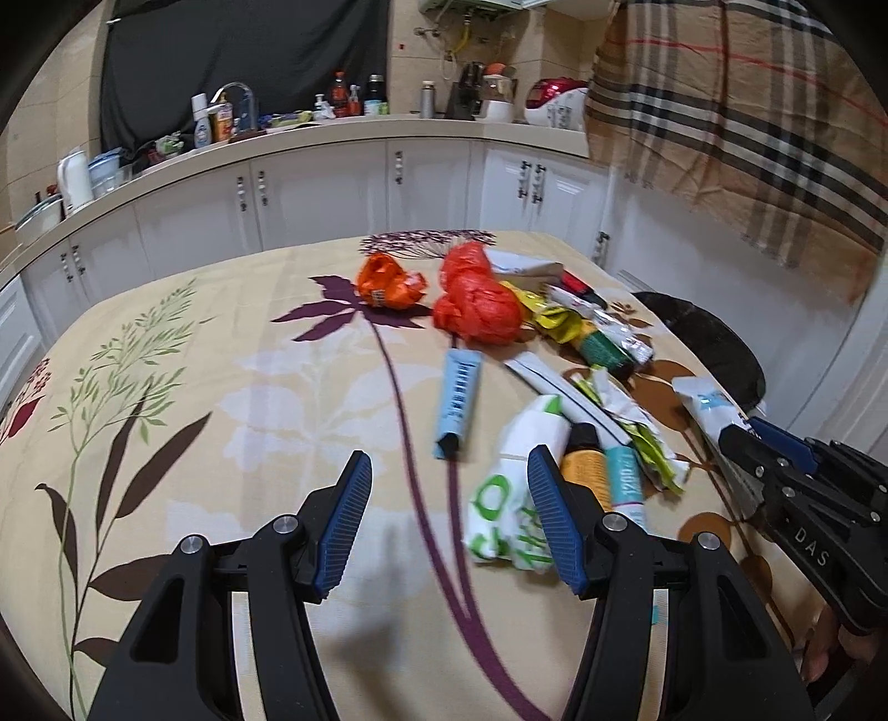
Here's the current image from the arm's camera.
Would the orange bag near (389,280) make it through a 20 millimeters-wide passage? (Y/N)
N
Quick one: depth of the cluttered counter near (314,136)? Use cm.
78.0 centimeters, roughly.
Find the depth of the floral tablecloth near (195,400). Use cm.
It's 18.3 centimeters away.
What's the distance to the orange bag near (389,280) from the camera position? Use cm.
It's about 25.3 centimeters away.
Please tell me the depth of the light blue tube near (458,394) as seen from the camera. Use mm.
Roughly 181 millimeters.
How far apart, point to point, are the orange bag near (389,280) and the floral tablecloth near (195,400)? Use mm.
About 169 millimeters apart.
